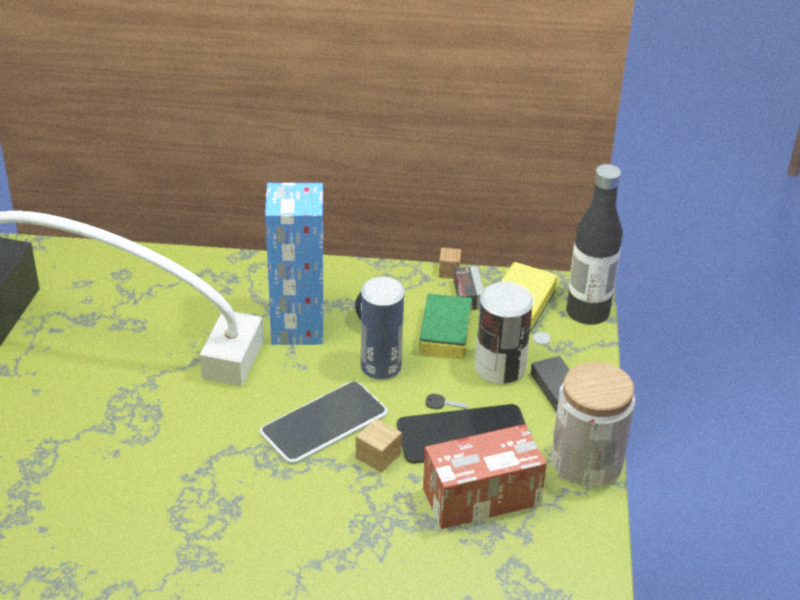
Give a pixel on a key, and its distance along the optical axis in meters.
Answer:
(440,402), 1.797 meters

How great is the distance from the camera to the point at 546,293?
192.5 cm

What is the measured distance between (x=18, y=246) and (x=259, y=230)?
23.43 inches

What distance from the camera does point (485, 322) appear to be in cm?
177.4

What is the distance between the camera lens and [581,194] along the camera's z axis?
2.316 metres

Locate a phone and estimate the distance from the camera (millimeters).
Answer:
(322, 422), 1758 millimeters

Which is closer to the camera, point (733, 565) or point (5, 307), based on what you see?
point (5, 307)

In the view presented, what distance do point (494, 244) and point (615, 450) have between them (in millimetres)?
787

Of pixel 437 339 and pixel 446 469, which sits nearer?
pixel 446 469

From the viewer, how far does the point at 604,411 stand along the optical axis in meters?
1.617

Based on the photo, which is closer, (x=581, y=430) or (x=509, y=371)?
(x=581, y=430)

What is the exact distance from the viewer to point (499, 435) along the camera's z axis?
5.447ft

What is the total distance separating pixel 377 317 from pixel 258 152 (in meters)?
0.645

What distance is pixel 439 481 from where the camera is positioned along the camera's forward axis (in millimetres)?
1611

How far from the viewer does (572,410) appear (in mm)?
1635

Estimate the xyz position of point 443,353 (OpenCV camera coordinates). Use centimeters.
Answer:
(5.7, 7.0, 185.9)

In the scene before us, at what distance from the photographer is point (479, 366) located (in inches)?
71.93

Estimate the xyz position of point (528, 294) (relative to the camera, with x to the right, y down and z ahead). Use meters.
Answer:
(0.160, -0.007, 1.778)

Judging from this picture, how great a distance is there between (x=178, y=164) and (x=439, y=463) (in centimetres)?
91.8
